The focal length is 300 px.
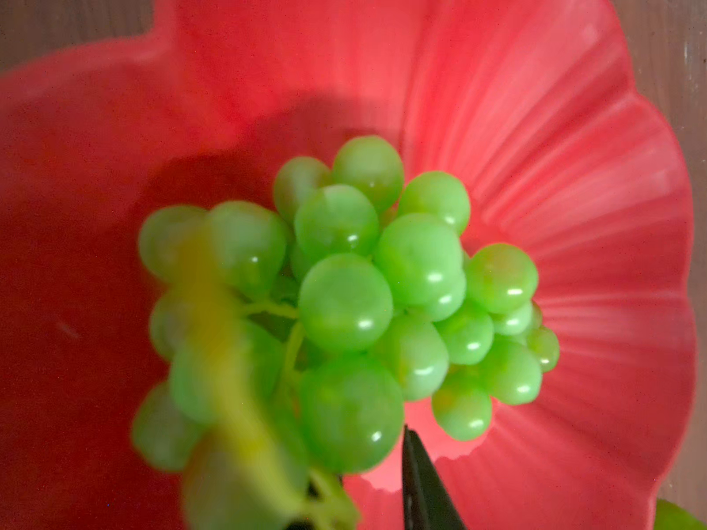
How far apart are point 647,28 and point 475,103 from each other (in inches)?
7.87

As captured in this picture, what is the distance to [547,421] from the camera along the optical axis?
139 mm

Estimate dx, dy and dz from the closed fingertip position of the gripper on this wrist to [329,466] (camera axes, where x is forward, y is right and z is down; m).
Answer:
(-0.032, -0.011, -0.015)

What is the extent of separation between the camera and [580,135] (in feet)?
0.409

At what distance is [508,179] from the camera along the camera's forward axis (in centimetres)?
13.8

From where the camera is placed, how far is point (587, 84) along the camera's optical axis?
4.53 inches

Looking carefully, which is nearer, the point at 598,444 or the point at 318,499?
the point at 318,499

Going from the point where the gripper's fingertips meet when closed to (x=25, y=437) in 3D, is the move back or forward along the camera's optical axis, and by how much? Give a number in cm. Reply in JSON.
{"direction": "back", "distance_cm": 2.8}

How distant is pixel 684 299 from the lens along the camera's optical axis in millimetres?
130

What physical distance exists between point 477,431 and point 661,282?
123mm

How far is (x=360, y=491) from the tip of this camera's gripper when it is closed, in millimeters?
47

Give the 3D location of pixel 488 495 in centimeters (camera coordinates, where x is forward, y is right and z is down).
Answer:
(13.4, 6.4, 10.2)

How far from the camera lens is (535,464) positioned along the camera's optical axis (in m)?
0.135

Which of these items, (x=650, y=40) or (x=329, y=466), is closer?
(x=329, y=466)

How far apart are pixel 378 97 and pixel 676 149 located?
0.427ft

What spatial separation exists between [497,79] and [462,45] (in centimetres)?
2.1

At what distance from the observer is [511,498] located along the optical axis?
0.435ft

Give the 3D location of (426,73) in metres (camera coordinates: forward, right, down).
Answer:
(0.110, 0.027, -0.066)

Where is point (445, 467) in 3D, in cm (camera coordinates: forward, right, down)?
(13.7, 4.4, 9.1)

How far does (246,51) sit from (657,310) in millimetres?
197

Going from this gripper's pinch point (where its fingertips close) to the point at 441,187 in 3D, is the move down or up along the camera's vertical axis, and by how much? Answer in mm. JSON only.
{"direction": "up", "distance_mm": 74}

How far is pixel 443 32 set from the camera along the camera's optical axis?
0.333 ft

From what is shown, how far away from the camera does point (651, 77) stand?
7.95 inches

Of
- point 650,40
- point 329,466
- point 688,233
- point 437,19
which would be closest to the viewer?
point 329,466

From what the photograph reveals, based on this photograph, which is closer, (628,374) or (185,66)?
(185,66)

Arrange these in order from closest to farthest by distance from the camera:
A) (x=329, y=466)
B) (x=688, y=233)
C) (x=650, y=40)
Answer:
(x=329, y=466), (x=688, y=233), (x=650, y=40)

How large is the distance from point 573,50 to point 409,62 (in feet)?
0.212
